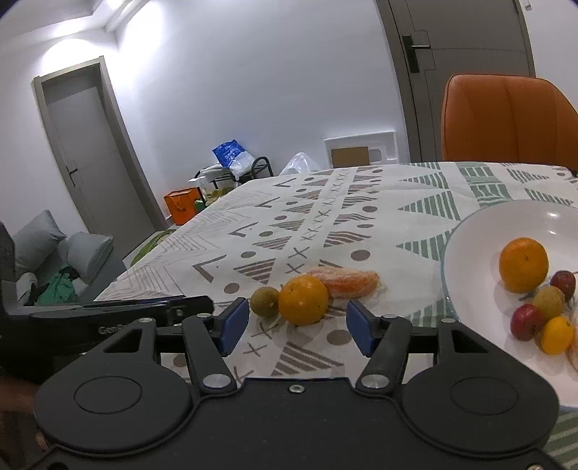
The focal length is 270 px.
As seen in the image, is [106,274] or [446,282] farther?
[106,274]

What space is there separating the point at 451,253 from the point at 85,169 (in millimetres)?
2816

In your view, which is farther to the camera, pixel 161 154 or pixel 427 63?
pixel 161 154

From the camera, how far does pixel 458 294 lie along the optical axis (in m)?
0.146

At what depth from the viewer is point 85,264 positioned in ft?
4.056

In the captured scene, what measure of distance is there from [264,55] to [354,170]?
1.533 metres

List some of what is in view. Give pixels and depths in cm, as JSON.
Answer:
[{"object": "white bowl", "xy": [469, 238], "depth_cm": 18.6}, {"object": "green fruit", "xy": [264, 302], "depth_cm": 21.7}]

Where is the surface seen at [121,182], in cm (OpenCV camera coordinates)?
(-179.6, -57.9, 229.2)

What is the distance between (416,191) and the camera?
0.336 metres

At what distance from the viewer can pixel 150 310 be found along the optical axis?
5.37 inches

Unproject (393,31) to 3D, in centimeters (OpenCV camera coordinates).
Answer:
(54.8, -117.0, 112.0)

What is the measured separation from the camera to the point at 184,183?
2453 millimetres

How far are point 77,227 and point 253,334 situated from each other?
101.59 inches

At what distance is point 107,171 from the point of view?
6.999 ft

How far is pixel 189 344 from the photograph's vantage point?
7.1cm

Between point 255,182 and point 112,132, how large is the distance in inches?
100.04

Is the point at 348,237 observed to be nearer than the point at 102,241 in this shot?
Yes

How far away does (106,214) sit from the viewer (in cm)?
216.6
